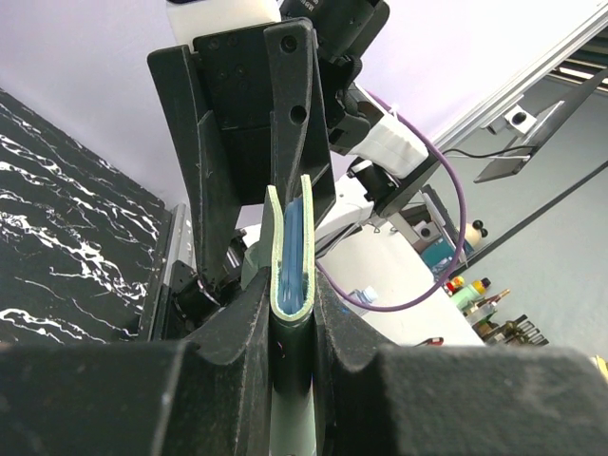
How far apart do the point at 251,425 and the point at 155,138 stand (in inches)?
27.90

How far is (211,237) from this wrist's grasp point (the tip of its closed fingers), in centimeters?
5.5

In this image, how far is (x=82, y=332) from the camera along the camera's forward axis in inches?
16.04

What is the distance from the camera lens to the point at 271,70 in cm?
17.7

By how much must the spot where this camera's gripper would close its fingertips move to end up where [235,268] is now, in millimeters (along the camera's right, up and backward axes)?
(-79, -31, -340)

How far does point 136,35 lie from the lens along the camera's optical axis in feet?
1.96

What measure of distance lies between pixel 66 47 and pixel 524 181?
3.21 m

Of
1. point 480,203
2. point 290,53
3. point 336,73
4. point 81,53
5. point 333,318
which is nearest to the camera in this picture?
point 333,318

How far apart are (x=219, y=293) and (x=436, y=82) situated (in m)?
0.58

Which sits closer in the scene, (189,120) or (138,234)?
(189,120)

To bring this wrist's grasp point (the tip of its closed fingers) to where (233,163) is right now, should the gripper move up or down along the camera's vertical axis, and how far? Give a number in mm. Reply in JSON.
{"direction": "up", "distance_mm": 59}

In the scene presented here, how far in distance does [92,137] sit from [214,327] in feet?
2.30

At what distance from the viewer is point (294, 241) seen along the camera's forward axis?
12.0 cm

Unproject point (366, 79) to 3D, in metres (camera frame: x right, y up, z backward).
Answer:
(0.129, 0.284, -0.694)

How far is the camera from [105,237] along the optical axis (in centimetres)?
53.9

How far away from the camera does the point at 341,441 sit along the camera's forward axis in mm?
62

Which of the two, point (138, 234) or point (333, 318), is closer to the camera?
point (333, 318)

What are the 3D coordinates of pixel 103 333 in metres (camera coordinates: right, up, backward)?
(-0.225, -0.119, -0.427)

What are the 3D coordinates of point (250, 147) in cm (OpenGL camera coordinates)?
(-2.8, 4.9, -22.0)

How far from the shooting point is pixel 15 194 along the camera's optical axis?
464 millimetres

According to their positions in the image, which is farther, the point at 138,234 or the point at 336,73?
the point at 138,234

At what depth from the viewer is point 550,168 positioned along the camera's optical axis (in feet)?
9.47

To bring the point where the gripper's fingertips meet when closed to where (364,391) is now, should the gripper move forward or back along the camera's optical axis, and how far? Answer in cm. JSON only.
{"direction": "back", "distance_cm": 10.6}

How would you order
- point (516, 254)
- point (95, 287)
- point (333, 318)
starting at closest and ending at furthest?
point (333, 318), point (95, 287), point (516, 254)

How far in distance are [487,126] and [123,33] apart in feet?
2.35

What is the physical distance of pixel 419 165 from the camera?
20.21 inches

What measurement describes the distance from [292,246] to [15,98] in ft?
2.29
